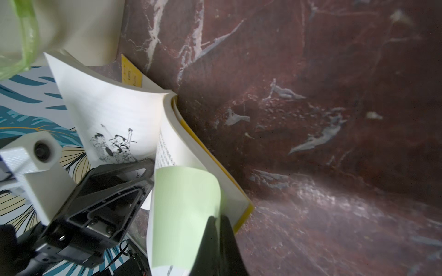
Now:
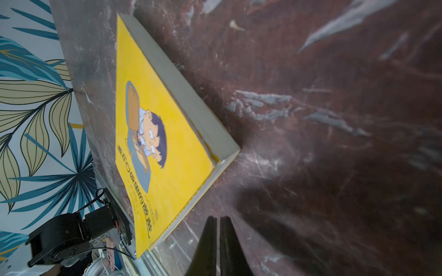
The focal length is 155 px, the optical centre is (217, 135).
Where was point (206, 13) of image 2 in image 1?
[228, 125]
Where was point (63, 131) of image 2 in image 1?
hidden
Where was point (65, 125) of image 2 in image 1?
hidden
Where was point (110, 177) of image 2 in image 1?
[135, 227]
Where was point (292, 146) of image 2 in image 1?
[294, 203]
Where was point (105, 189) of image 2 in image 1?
[128, 240]
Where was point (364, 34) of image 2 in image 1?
[317, 153]
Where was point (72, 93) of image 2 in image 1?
hidden
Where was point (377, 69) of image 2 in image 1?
[326, 168]
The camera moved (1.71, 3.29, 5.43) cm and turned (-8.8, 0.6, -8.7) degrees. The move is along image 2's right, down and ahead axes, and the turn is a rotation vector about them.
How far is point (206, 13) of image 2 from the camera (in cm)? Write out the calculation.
In image 1: (228, 125)
Lens distortion: small, but non-square pixels can throw off triangulation
Estimated depth ~ 8.4 cm
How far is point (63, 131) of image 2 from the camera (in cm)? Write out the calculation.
In image 1: hidden, so can't triangulate
Estimated depth ~ 56.2 cm
